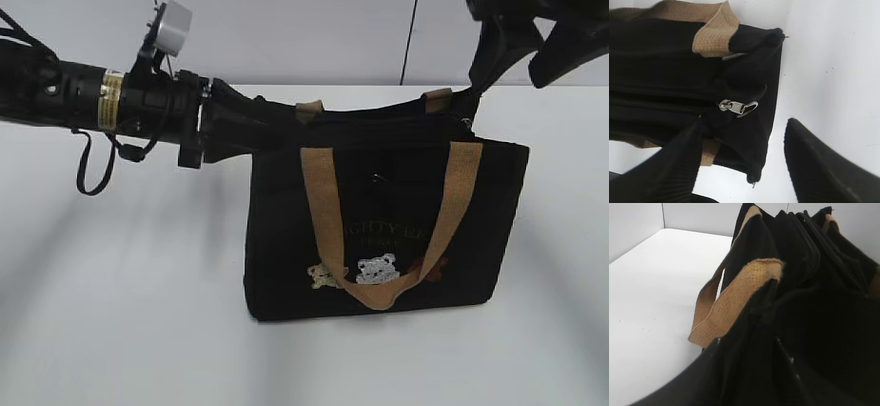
Q1. How far apart are the jaw tips and the zipper at (738, 106)?
[A] 17 cm [B] 9 cm [C] 4 cm [D] 36 cm
A1. C

